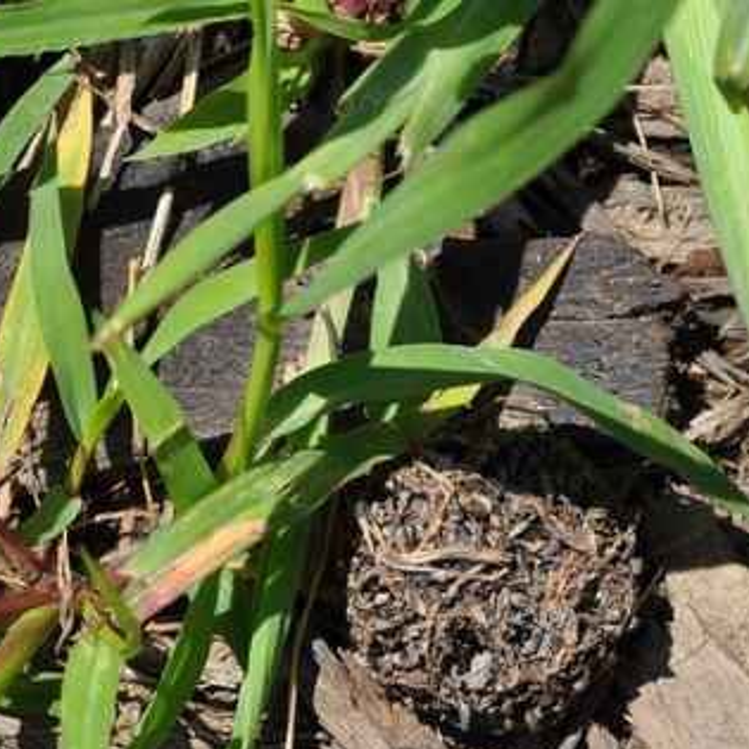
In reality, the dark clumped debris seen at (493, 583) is 4.2 cm wide.
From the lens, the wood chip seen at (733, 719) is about 41.3 cm away.
